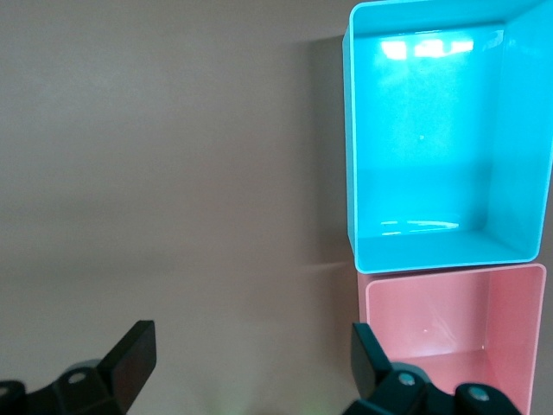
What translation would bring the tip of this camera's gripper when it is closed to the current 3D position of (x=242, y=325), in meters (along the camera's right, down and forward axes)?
(-0.051, 0.139, 0.404)

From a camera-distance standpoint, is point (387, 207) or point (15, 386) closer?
point (15, 386)

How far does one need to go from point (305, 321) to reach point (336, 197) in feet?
0.720

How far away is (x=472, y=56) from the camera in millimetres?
455

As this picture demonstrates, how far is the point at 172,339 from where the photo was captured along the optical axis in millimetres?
574

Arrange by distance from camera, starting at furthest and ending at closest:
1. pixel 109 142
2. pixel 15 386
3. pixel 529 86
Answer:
pixel 109 142
pixel 529 86
pixel 15 386

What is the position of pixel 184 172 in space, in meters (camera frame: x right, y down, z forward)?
(-0.140, -0.054, 0.497)

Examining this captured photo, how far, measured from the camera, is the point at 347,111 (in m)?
0.435

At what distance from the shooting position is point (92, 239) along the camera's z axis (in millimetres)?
525

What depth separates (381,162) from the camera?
1.626ft

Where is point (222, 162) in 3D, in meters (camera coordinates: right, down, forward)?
(-0.083, -0.069, 0.493)

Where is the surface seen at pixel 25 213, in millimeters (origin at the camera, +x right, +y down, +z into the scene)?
(-393, 8, 514)

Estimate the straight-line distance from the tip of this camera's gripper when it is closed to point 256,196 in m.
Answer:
0.353

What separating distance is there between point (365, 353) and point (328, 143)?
39.5 centimetres

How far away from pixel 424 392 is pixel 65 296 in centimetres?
61.1

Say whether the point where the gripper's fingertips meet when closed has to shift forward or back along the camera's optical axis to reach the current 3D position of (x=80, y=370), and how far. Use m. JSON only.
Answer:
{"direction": "back", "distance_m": 0.054}

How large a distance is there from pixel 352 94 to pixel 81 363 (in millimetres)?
628

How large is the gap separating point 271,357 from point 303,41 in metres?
0.507

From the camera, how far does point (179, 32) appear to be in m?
0.446

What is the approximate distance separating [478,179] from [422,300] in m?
0.214

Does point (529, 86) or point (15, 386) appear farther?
point (529, 86)

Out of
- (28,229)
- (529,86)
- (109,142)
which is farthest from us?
(28,229)

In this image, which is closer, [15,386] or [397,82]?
[15,386]

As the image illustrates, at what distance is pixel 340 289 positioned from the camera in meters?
0.550

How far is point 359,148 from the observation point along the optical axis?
1.608 ft

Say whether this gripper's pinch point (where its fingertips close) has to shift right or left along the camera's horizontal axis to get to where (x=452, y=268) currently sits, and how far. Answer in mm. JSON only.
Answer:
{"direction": "right", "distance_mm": 244}

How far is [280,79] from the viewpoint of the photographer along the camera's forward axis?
46.3cm
